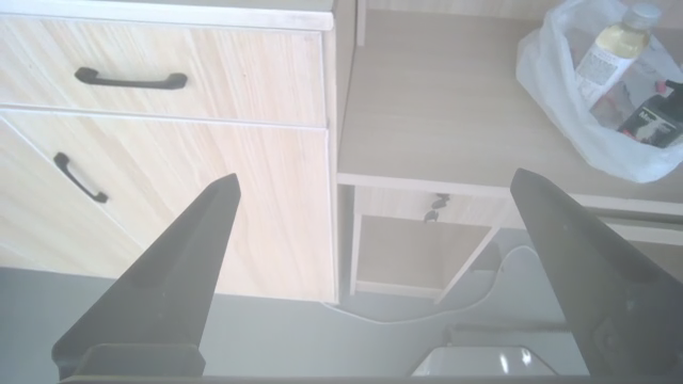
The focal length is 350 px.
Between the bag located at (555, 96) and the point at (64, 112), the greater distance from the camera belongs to the bag located at (555, 96).
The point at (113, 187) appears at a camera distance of 57.8 cm.
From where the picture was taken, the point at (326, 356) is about 102.2 cm away.
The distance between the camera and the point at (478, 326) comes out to 105.2 cm.
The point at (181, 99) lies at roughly 40.5 cm from the camera.
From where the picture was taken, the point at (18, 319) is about 109.9 cm away.
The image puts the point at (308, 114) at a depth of 40.6 cm.
